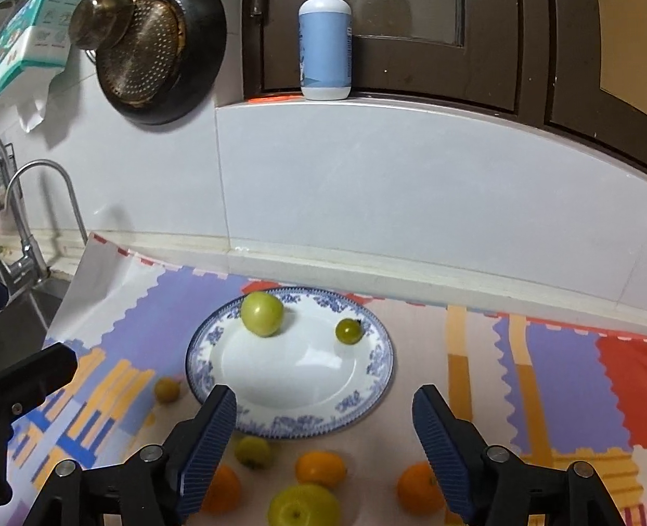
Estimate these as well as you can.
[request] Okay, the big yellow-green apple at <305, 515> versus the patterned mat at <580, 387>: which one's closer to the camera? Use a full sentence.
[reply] Between the big yellow-green apple at <305, 515> and the patterned mat at <580, 387>, the one that comes first in depth is the big yellow-green apple.
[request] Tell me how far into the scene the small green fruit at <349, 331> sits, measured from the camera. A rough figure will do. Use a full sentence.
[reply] The image puts the small green fruit at <349, 331> at a depth of 339 mm.
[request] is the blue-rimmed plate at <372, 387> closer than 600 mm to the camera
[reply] yes
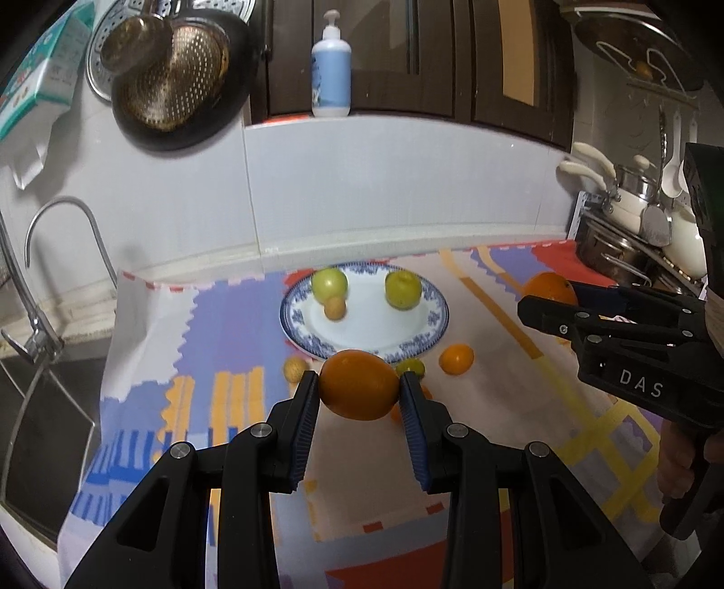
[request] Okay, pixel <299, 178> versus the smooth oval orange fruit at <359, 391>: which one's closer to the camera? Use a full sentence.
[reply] Between pixel <299, 178> and the smooth oval orange fruit at <359, 391>, the one that comes first in depth is the smooth oval orange fruit at <359, 391>.
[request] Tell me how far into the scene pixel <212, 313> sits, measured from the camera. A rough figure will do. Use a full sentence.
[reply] The image puts pixel <212, 313> at a depth of 367 mm.
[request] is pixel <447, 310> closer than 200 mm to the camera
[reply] no
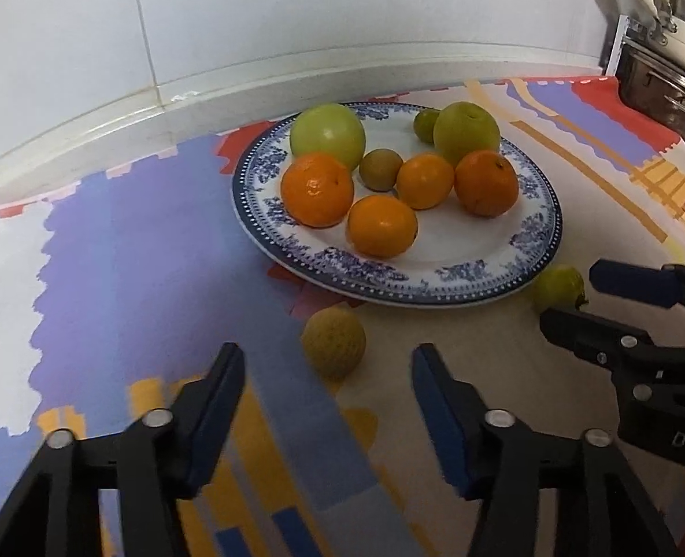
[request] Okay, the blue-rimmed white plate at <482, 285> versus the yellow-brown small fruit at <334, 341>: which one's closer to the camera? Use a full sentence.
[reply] Between the blue-rimmed white plate at <482, 285> and the yellow-brown small fruit at <334, 341>, the one that comes first in depth is the yellow-brown small fruit.
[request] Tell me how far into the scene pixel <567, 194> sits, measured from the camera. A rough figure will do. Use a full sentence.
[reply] The image puts pixel <567, 194> at a depth of 235 mm.
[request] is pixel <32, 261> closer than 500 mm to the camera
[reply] yes
